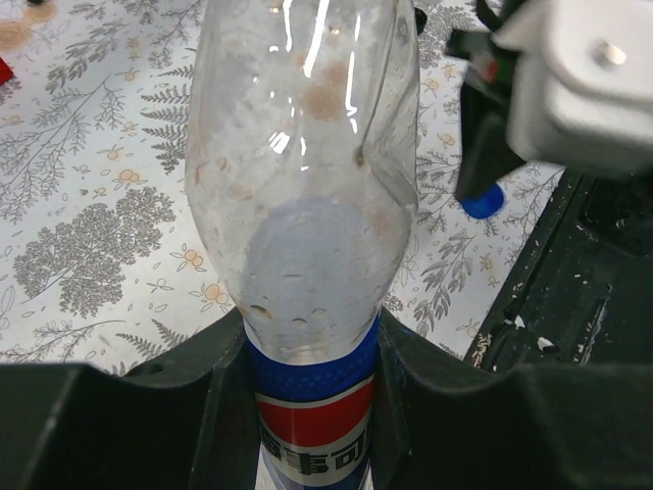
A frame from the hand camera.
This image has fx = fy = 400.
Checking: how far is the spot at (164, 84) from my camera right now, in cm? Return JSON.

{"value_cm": 38.5}

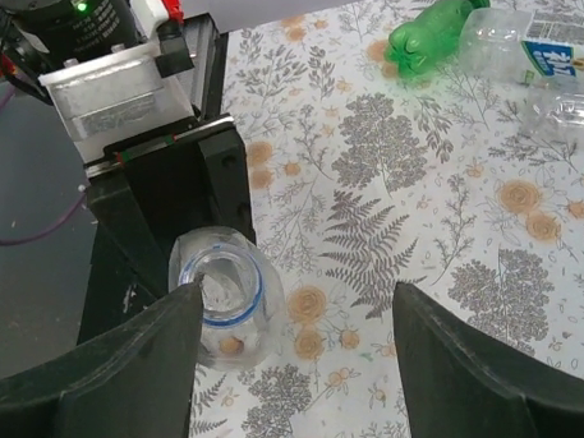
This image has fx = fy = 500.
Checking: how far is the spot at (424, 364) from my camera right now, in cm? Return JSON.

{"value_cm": 10.9}

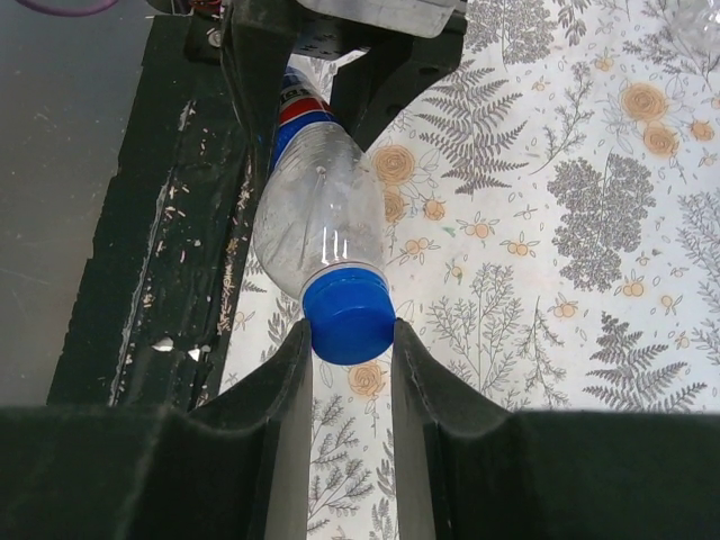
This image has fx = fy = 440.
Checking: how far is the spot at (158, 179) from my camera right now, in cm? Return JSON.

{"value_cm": 40.6}

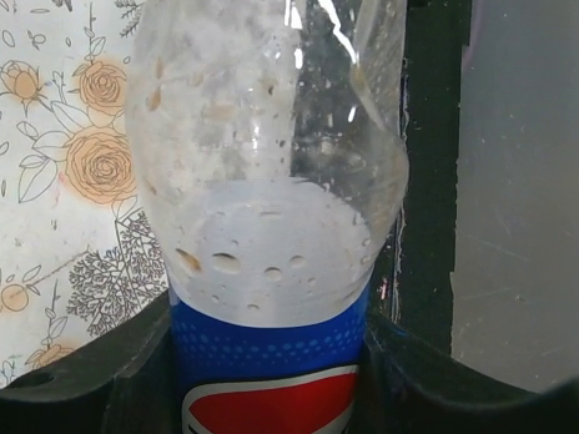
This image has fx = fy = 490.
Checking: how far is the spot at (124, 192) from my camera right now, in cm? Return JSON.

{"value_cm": 25.3}

